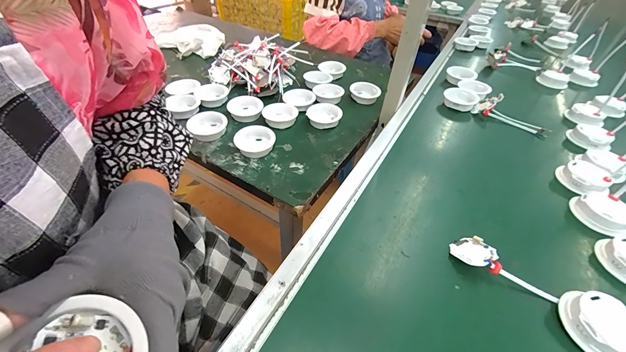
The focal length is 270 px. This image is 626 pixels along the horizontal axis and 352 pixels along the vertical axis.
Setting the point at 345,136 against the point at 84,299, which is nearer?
the point at 84,299

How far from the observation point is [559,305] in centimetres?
30.8

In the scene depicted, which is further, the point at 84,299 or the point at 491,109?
the point at 491,109

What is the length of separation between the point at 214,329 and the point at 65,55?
14.17 inches

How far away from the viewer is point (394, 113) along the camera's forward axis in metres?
0.60

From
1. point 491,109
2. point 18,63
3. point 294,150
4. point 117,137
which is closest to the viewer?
point 18,63

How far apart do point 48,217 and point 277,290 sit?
20.1cm

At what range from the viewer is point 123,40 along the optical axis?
0.25m

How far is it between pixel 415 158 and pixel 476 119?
0.19m

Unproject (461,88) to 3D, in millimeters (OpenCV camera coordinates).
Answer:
(368, -218, 680)

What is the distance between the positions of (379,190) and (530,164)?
0.935 feet

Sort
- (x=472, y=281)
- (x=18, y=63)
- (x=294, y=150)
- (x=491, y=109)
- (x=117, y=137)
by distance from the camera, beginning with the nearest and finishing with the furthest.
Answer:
(x=18, y=63)
(x=117, y=137)
(x=472, y=281)
(x=294, y=150)
(x=491, y=109)

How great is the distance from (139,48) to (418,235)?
38.4 cm

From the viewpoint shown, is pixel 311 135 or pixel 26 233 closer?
pixel 26 233

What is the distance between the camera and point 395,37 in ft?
3.37

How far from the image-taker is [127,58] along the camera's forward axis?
260 mm

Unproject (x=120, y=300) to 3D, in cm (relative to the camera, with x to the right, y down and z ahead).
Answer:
(-11.7, 7.6, 16.7)

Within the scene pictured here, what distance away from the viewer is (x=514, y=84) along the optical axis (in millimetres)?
840

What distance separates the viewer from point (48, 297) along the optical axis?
0.15 metres

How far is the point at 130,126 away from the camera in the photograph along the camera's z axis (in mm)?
277

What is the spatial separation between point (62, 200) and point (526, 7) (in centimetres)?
242.9

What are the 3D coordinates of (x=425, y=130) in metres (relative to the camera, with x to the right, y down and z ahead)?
(0.237, -0.096, 0.577)

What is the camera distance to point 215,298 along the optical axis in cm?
39.5
